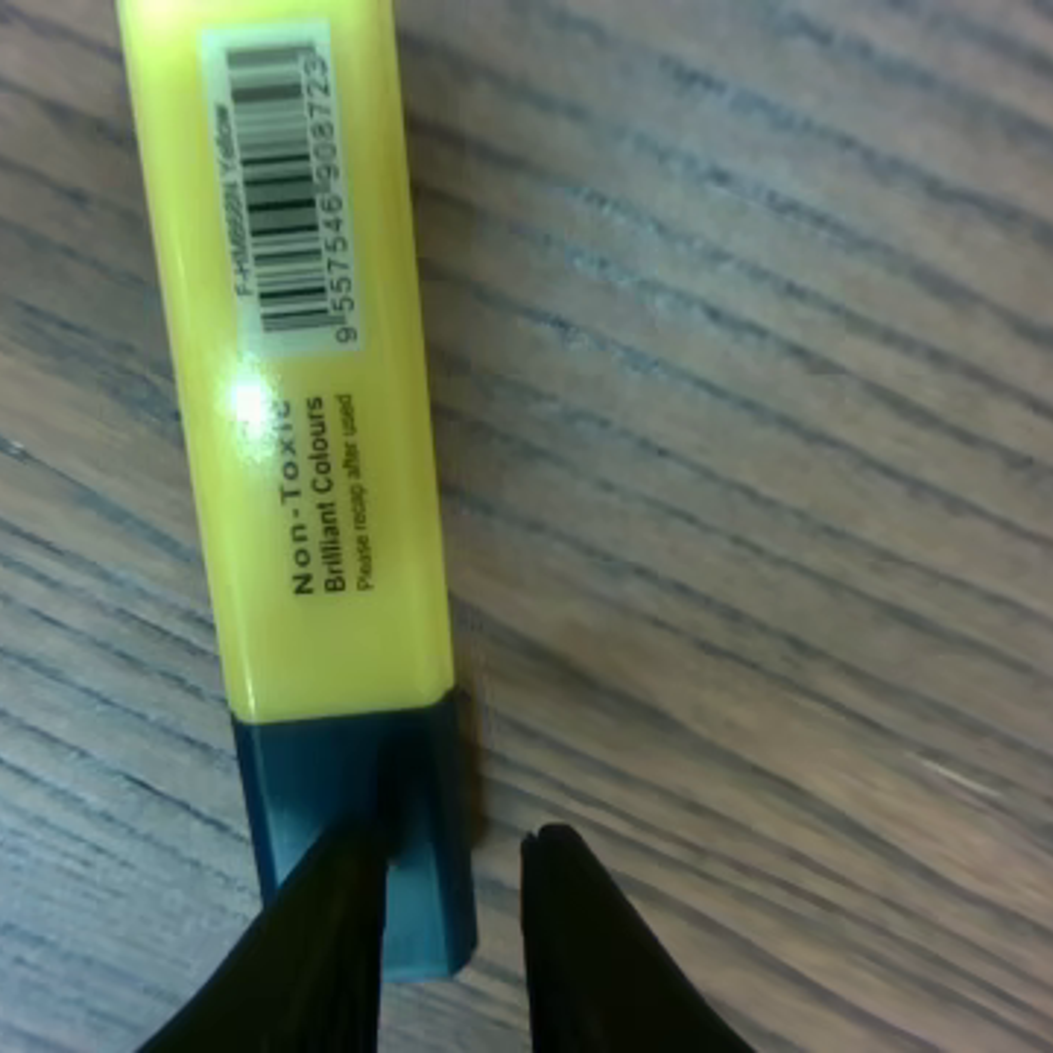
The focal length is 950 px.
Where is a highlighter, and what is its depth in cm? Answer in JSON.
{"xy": [267, 74], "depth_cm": 8.1}
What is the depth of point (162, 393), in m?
0.11
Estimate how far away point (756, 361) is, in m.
0.11
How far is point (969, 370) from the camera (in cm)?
11.0
